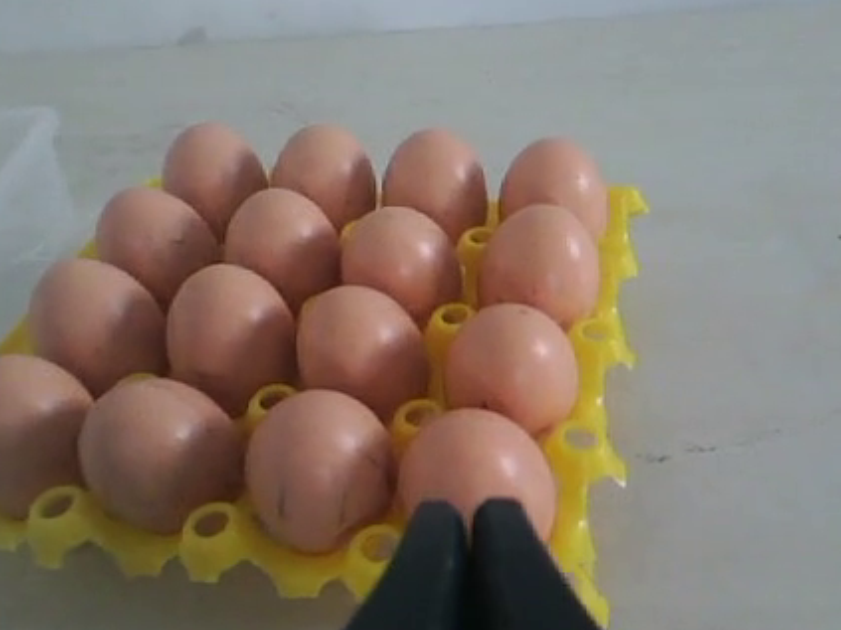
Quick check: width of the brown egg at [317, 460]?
4.3 centimeters
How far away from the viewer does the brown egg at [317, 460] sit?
27.0 centimeters
